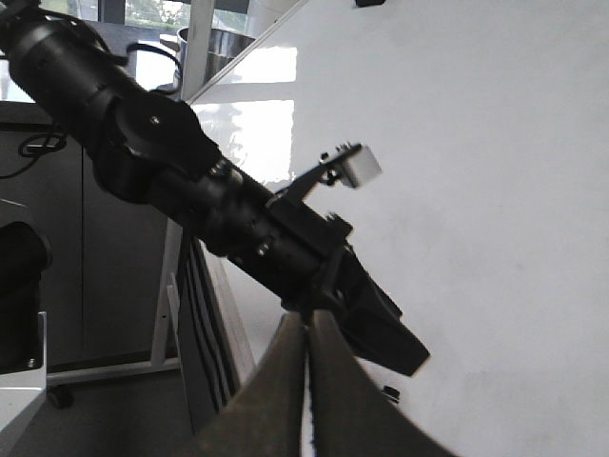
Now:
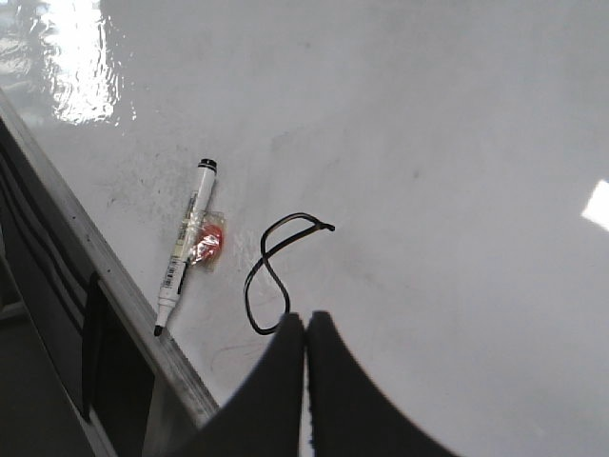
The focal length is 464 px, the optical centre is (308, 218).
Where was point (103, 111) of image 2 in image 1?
hidden
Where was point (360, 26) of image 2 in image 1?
[594, 258]
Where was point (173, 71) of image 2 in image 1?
[365, 251]
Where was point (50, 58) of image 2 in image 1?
hidden
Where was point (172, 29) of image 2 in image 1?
[369, 201]
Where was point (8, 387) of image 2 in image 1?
[160, 440]
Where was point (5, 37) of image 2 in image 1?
hidden
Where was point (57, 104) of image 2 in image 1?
hidden
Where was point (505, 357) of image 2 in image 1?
out of view
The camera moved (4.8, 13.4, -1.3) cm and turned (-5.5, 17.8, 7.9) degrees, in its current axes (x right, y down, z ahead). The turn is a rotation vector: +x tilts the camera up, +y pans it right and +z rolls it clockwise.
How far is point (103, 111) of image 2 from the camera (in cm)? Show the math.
Same point in image 1: hidden, so can't triangulate
Depth by eye ≈ 47.9 cm
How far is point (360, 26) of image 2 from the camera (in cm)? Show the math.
Same point in image 1: (594, 258)
Lens distortion: small
With the camera's turn undone = (594, 258) rotated by (5.5, -17.8, -7.9) degrees = (422, 185)
Disparity in y = 185 - 26 = 159 px
Pixels from centre = 185 - 218 = -33 px
Depth = (focal length · move down - pixels from centre · move ahead) / disparity = (464 · 13.4 - (-33) · (-1.3)) / 159 = (6217.6 - 42.9) / 159 = 6174.7 / 159 = 38.8 cm
